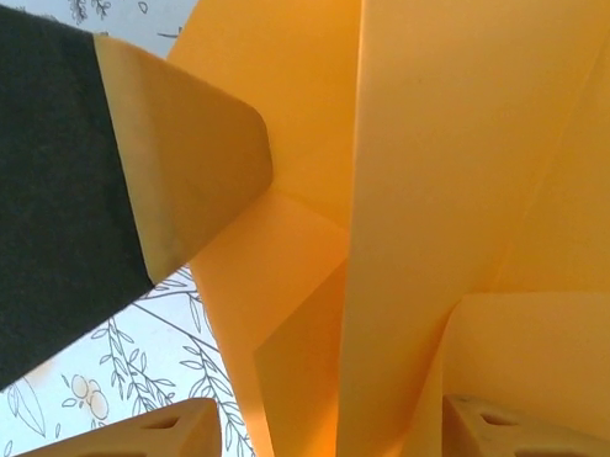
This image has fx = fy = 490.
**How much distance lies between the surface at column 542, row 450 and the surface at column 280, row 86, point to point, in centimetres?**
approx. 9.0 cm

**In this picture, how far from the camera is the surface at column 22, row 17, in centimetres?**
approx. 6.1 cm

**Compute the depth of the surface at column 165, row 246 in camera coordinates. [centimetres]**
approx. 7.3 cm

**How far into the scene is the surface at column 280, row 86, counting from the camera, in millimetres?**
approx. 114 mm

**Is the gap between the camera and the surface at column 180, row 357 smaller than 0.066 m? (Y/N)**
N

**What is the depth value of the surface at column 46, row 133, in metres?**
approx. 0.063 m

